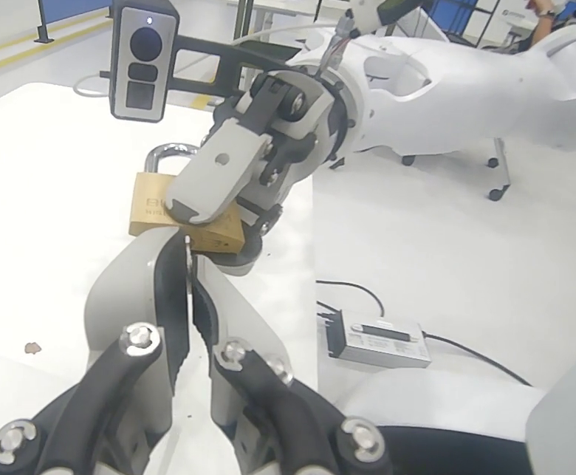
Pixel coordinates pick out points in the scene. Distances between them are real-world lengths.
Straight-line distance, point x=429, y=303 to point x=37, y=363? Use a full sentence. The 3D distance between point x=429, y=303 and point x=37, y=363 comes to 1.34 m.
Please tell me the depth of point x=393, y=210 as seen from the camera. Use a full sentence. Measured from the camera, point x=393, y=210 is 1.81 m away.
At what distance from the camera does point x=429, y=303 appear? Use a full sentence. The range from the camera to point x=429, y=303 is 1.37 m.
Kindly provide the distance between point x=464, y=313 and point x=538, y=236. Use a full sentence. The actual distance between point x=464, y=313 and point x=538, y=236 is close to 0.89 m.
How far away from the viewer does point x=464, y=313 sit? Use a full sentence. Point x=464, y=313 appears at a camera distance of 1.38 m.
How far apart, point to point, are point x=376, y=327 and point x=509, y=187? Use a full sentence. Point x=376, y=327 and point x=509, y=187 are 1.49 m apart.
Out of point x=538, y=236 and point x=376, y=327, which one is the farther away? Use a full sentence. Out of point x=538, y=236 and point x=376, y=327, the one further from the camera is point x=538, y=236.
